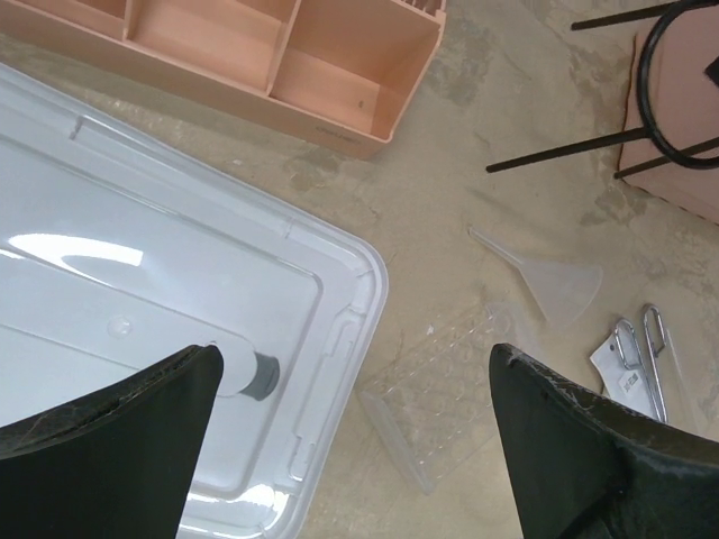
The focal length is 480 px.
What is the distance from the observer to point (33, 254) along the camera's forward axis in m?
0.273

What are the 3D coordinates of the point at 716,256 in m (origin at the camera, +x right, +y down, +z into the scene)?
(0.383, -0.014, 0.499)

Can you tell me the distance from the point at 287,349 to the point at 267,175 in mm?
117

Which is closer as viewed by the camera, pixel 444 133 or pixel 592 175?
pixel 444 133

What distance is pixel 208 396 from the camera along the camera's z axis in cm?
13.9

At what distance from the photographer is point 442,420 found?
14.22 inches

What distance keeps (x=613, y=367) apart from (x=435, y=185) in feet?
0.759

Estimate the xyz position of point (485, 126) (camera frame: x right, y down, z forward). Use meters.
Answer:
(0.105, -0.119, 0.397)

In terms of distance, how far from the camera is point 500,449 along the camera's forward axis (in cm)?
38.3

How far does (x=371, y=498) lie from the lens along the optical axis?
341 millimetres

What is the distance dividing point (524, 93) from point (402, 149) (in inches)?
5.32

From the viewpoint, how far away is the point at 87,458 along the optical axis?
8.1 centimetres

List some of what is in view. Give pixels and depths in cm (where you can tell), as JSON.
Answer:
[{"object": "clear plastic tray", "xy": [444, 393]}, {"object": "flat white lid", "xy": [118, 304], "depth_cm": 28.7}, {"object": "clear funnel", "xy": [563, 288]}]

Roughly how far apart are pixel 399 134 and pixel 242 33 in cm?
13.0

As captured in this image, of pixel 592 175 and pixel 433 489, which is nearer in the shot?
pixel 433 489

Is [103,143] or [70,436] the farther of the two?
[103,143]

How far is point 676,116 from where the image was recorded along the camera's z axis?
389mm

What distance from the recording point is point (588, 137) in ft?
1.442
